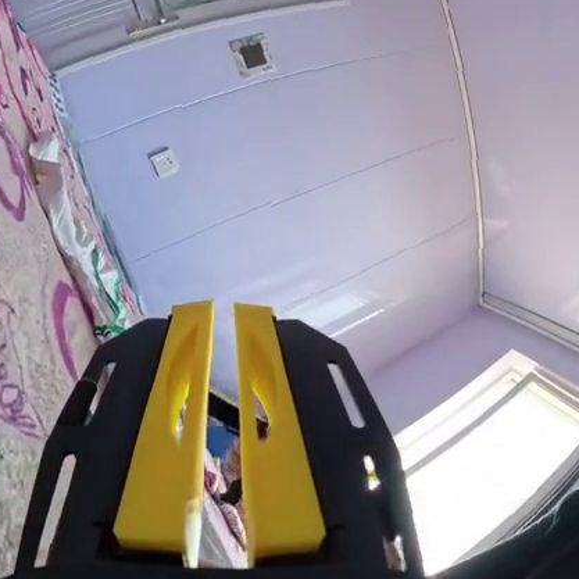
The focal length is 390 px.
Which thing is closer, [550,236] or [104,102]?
[104,102]

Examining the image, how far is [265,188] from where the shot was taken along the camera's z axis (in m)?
2.495

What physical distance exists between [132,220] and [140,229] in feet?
0.255

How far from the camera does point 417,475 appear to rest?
8.104ft

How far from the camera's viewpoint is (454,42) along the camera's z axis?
9.272 ft

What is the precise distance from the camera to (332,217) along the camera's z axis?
276.1cm

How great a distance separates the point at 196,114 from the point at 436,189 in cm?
199.4

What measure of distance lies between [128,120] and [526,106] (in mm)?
2828

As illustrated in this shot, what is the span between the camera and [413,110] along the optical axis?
9.212 feet

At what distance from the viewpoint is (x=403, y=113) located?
2.780 meters

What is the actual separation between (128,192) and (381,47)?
2073mm

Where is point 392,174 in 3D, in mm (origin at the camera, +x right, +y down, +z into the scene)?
(786, -866, 2876)

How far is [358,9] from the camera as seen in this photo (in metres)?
2.435

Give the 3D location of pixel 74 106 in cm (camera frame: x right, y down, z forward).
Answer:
(-118.9, -106.8, 188.2)

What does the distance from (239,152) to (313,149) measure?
516 mm

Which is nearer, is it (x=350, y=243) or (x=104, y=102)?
(x=104, y=102)

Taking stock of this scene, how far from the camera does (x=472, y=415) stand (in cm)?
278.8

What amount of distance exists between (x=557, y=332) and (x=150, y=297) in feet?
10.818

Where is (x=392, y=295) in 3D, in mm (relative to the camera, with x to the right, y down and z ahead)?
(847, 38, 3197)

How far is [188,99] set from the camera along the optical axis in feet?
7.029
